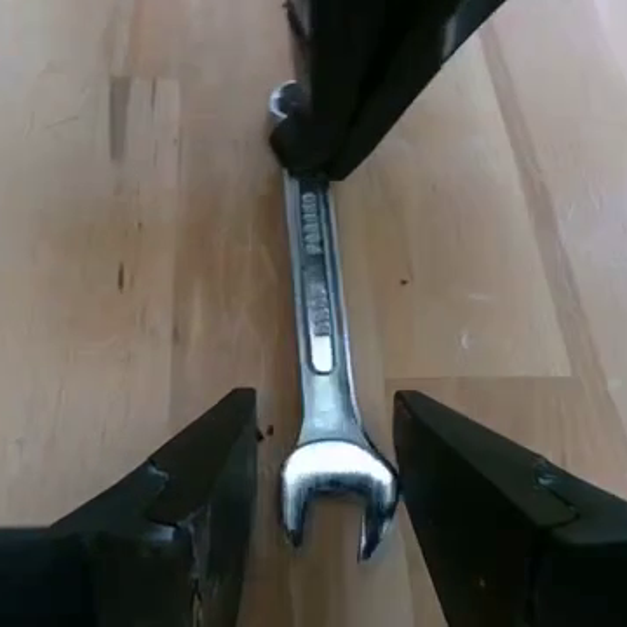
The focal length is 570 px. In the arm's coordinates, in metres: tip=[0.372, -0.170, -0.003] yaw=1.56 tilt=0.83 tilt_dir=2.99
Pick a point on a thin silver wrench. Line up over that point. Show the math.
Thin silver wrench: pixel (317, 296)
Going straight down, the gripper lands at: (330, 417)
Error right in the image ≈ -0.001 m
Error up in the image ≈ 0.026 m
Image right, in the arm's axes = (cos(yaw), sin(yaw)) = (cos(1.56), sin(1.56)) = (0.011, 1.000)
Image up, in the arm's axes = (-sin(yaw), cos(yaw)) = (-1.000, 0.011)
Move = error right × image right + error up × image up = -0.001 × (0.011, 1.000) + 0.026 × (-1.000, 0.011) = (-0.026, -0.001) m
New position = tip + move = (0.372, -0.170) + (-0.026, -0.001) = (0.346, -0.171) m
Distance to move = √((-0.026)² + (-0.001)²) = 0.026 m
Lined up already (within 0.02 m)? 0.026 ≥ 0.02, so no
